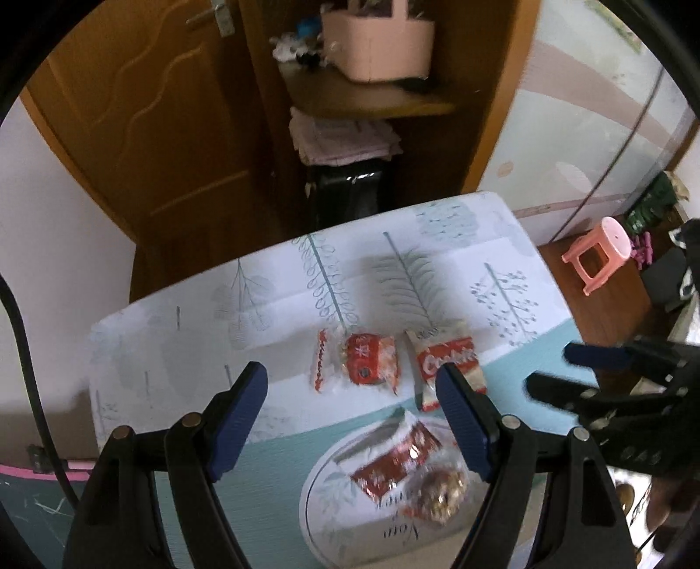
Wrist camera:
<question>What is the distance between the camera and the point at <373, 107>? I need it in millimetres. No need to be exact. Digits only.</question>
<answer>370</answer>
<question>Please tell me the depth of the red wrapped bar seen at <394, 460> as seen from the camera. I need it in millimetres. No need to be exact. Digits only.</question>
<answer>204</answer>
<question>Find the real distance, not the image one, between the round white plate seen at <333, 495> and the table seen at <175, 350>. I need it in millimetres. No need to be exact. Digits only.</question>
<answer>231</answer>
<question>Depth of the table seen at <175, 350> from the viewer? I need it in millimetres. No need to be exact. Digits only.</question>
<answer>263</answer>
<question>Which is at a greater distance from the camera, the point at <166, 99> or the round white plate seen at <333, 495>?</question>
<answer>point at <166, 99></answer>
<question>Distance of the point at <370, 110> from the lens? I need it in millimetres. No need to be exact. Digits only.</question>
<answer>370</answer>
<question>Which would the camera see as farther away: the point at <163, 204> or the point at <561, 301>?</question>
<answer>point at <163, 204></answer>
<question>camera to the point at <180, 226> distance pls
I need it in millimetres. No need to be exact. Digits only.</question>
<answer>1119</answer>
